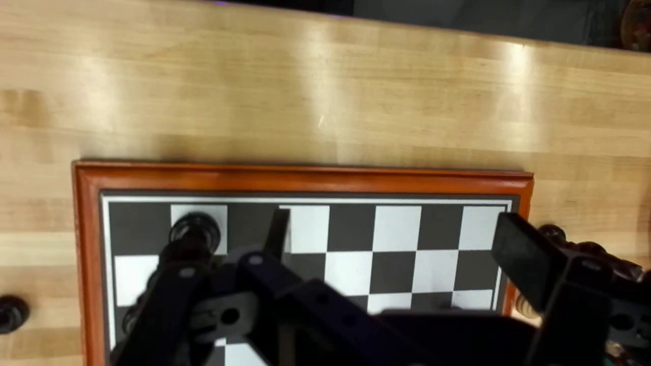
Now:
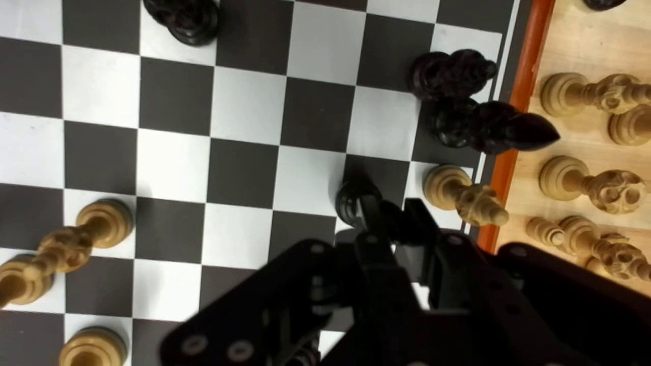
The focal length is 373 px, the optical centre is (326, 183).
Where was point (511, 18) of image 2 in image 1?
[499, 280]
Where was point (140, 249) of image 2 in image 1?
out of view
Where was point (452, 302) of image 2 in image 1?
on the gripper
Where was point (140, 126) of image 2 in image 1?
out of view
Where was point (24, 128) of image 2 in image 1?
out of view
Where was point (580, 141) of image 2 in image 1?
hidden
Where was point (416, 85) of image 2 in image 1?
hidden
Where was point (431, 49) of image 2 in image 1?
[453, 305]
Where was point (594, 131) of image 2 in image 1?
hidden
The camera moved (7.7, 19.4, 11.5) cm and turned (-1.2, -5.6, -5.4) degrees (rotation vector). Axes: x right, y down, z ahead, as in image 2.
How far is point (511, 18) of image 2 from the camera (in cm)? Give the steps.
In image 1: (499, 280)
Lens distortion: small
With the camera's turn undone = (499, 280) rotated by (1.2, 5.6, 5.4) degrees = (534, 295)
Disparity in y = 295 - 18 = 277 px
Pixels from centre = 295 - 183 = 112 px
Depth = (focal length * move down - pixels from centre * move ahead) / disparity = (373 * 19.4 - 112 * 11.5) / 277 = (7236.2 - 1288) / 277 = 5948.2 / 277 = 21.5 cm
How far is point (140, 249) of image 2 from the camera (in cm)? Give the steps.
In image 1: out of view, so can't triangulate
Depth ≈ 22.8 cm
